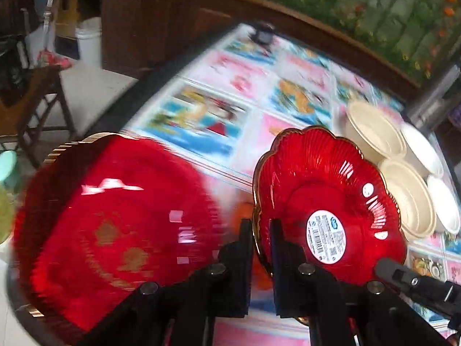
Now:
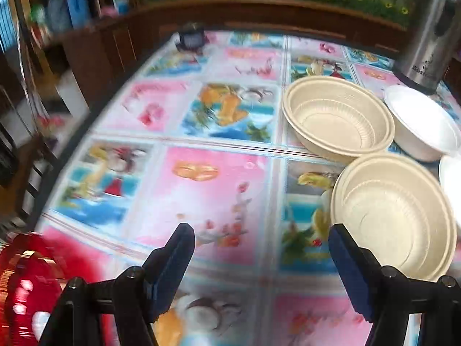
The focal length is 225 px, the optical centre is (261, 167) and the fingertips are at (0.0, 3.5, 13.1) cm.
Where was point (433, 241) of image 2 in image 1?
[421, 220]
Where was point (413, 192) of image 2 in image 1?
[411, 191]
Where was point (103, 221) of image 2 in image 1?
[207, 151]
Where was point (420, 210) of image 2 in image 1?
[413, 202]
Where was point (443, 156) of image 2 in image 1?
[430, 176]
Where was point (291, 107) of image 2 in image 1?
[352, 115]
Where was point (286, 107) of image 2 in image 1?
[351, 116]
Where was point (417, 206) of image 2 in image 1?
[412, 199]
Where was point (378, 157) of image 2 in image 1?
[398, 162]
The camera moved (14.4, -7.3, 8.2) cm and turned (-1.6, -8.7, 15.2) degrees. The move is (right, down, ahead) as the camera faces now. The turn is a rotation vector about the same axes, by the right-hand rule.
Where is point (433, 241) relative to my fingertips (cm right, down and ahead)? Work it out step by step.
In image 1: (421, 220)
Lens distortion: too large to triangulate
Depth by eye ≈ 16.9 cm
Right of the camera ≈ 17.6 cm
Down from the camera ≈ 7.5 cm
Offset = (right, down, depth) − fingertips = (17.6, 7.5, 16.9) − (0.0, 3.5, 13.1) = (17.6, 4.0, 3.8) cm
Would closing now pinch that exact spot? no
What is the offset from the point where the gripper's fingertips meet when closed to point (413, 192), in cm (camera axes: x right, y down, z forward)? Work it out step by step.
In image 1: (411, 191)
Lens distortion: too large to triangulate
Depth by eye ≈ 20.5 cm
Right of the camera ≈ 16.8 cm
Down from the camera ≈ 2.7 cm
Offset = (right, down, depth) − fingertips = (16.8, 2.7, 20.5) − (0.0, 3.5, 13.1) = (16.8, -0.8, 7.4) cm
Would closing now pinch that exact spot? no
